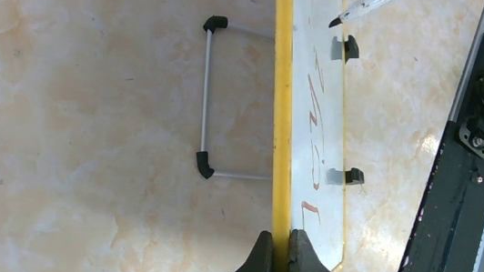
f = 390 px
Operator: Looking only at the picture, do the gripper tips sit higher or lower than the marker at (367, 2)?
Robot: lower
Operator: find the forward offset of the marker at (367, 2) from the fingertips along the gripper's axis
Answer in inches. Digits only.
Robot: 4.7
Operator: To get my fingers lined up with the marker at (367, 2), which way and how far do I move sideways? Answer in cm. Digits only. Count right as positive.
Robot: 4.2
